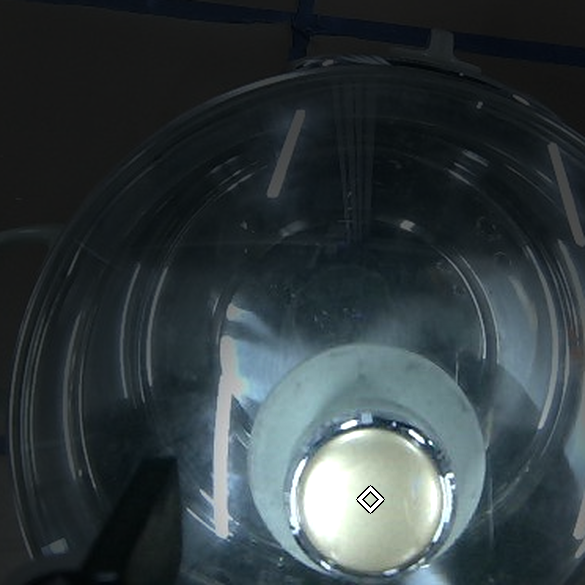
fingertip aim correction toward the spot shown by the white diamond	left: 0 cm / down: 2 cm
